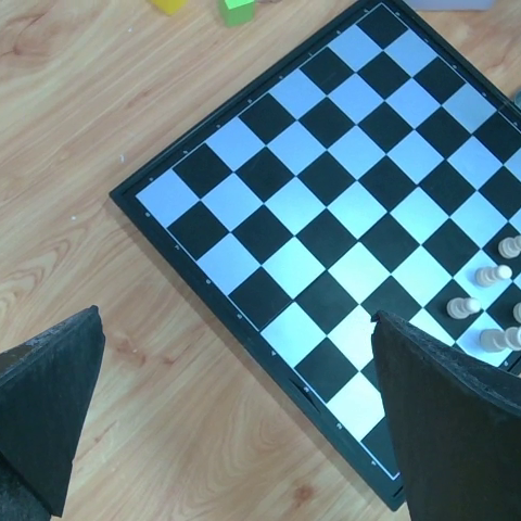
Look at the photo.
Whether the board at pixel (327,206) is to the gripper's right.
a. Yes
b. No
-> a.
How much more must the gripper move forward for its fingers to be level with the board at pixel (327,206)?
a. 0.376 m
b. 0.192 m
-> b.
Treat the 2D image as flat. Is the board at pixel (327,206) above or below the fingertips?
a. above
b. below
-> a.
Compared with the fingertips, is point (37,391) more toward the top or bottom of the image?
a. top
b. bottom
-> b.
